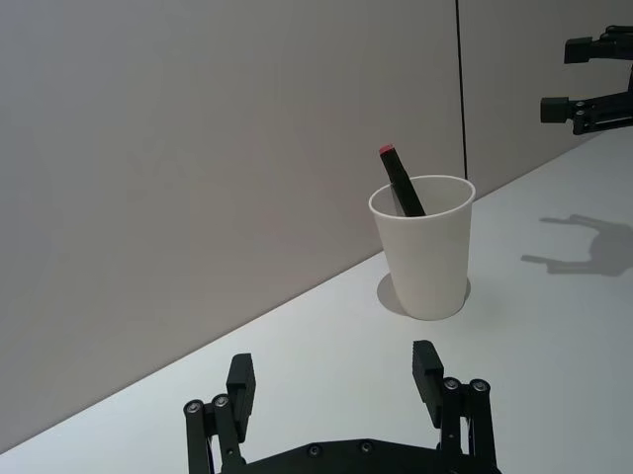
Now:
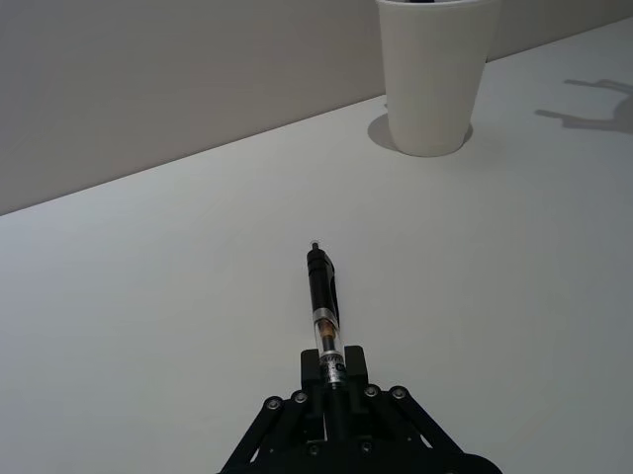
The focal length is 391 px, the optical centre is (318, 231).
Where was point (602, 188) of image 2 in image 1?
[597, 341]
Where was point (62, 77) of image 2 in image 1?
[115, 294]
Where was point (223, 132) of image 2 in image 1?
[248, 310]
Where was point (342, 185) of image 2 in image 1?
[364, 359]
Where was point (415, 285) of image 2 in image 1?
out of view
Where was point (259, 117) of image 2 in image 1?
[279, 290]
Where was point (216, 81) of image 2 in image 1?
[240, 270]
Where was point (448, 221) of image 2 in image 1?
hidden
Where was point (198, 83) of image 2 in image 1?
[226, 275]
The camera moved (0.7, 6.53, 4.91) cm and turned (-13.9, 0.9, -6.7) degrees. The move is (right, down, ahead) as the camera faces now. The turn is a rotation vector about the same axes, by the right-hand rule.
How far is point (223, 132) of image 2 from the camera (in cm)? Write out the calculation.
In image 1: (248, 310)
Lens distortion: small
Corrected for the turn = (248, 310) rotated by (13.9, -0.9, 6.7) degrees = (240, 205)
Parallax in y = 205 - 132 = 73 px
Pixels from centre = 205 - 231 = -26 px
Depth = (focal length · move down - pixels from centre · move ahead) / parallax = (391 · 6.53 - (-26) · 4.91) / 73 = (2553.23 - (-127.66)) / 73 = 2680.89 / 73 = 36.7 cm
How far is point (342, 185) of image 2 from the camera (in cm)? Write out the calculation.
In image 1: (364, 359)
Lens distortion: small
Corrected for the turn = (364, 359) rotated by (13.9, -0.9, 6.7) degrees = (347, 264)
Parallax in y = 264 - 185 = 79 px
Pixels from centre = 264 - 231 = 33 px
Depth = (focal length · move down - pixels from centre · move ahead) / parallax = (391 · 6.53 - 33 · 4.91) / 79 = (2553.23 - 162.03) / 79 = 2391.2 / 79 = 30.3 cm
